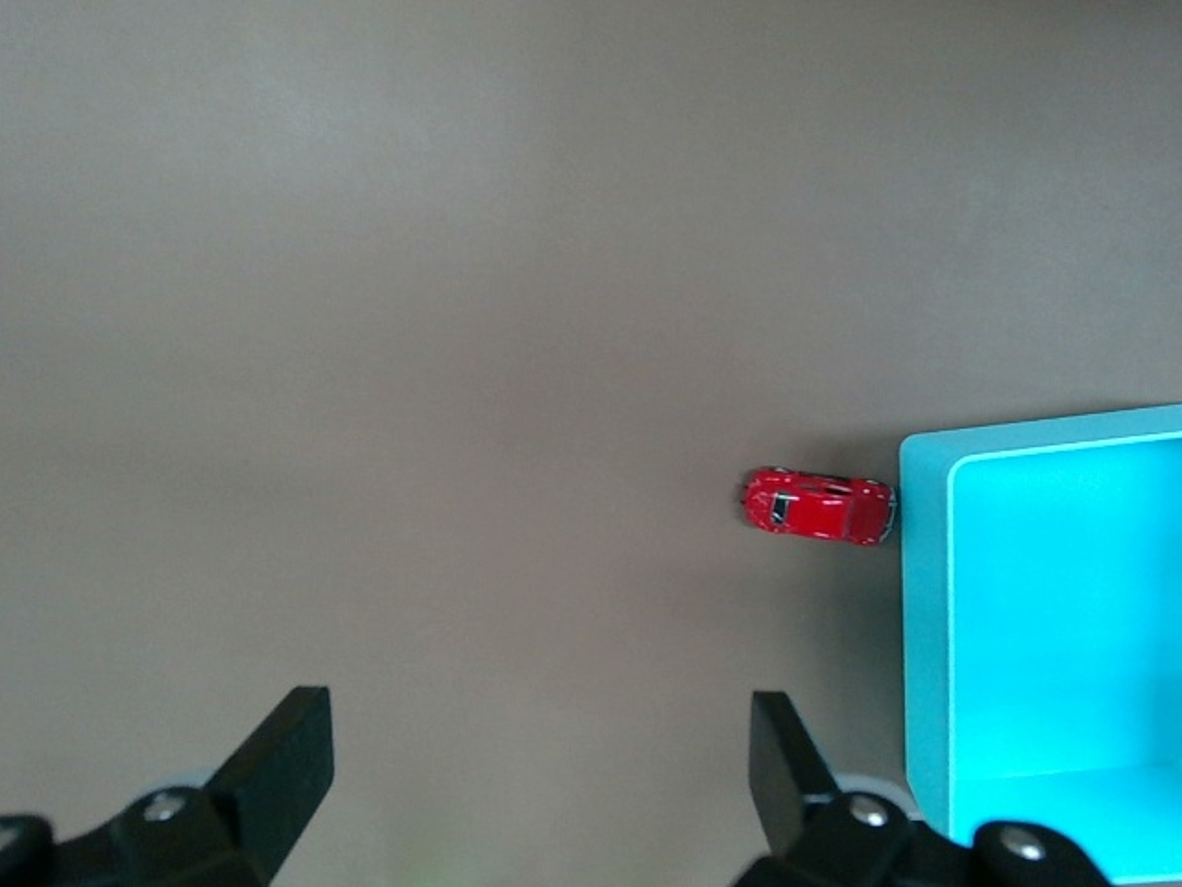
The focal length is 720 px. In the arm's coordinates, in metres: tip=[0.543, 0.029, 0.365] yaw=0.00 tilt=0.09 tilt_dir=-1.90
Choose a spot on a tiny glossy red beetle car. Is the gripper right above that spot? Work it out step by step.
Tiny glossy red beetle car: pixel (822, 507)
Where the gripper would land: (591, 425)
Gap right in the image ≈ 0.164 m
Gap up in the image ≈ -0.054 m
Image right, in the arm's axes = (cos(yaw), sin(yaw)) = (cos(0.00), sin(0.00)) = (1.000, 0.000)
Image up, in the arm's axes = (-sin(yaw), cos(yaw)) = (0.000, 1.000)
Move = gap right × image right + gap up × image up = 0.164 × (1.000, 0.000) + (-0.054) × (0.000, 1.000) = (0.164, -0.054) m
Target = tip + move = (0.543, 0.029) + (0.164, -0.054) = (0.707, -0.025) m
Length of the move = √(0.164² + (-0.054)²) = 0.173 m
Lined up (within 0.02 m)? 0.173 ≥ 0.02, so no
